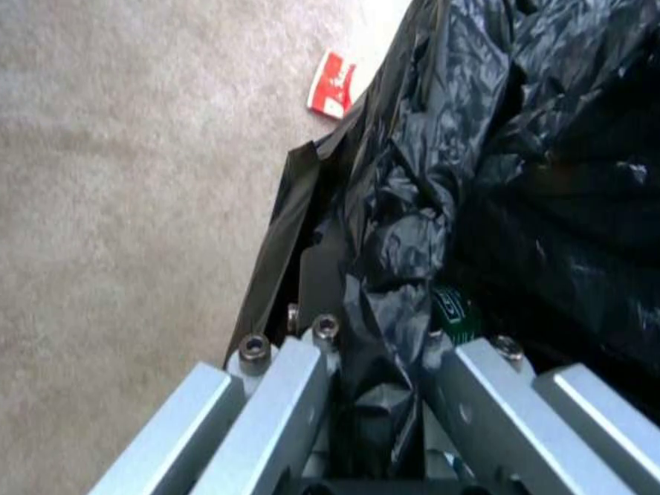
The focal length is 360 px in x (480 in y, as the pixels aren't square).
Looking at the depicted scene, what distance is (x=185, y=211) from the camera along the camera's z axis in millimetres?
508

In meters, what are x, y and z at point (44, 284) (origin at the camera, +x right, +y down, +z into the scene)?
(-0.316, 0.031, 0.390)

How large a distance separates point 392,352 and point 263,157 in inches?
21.45

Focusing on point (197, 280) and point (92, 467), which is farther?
point (197, 280)

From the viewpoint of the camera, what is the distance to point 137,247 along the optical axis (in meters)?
0.458

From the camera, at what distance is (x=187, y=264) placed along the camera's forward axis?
1.595ft

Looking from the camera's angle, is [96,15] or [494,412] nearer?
[494,412]

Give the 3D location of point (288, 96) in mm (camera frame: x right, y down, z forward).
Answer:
(-81, -218, 697)

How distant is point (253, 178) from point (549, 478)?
0.556 m

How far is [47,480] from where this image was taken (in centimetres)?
34.3

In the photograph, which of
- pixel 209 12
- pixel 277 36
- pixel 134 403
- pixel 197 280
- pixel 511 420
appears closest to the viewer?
pixel 511 420

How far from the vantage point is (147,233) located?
1.542ft

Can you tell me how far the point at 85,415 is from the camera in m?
0.375

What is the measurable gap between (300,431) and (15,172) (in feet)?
1.605

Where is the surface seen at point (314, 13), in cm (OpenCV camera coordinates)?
(-3.6, -41.2, 84.2)

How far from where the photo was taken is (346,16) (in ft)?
2.988

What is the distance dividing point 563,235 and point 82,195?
1.635 feet

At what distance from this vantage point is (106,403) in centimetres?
38.8

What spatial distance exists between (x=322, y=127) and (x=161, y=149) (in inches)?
12.25

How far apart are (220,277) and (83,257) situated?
0.164 m

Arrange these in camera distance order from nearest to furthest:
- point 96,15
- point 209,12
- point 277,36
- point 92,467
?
point 92,467 < point 96,15 < point 209,12 < point 277,36

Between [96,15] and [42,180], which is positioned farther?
[96,15]

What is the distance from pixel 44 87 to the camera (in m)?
0.457
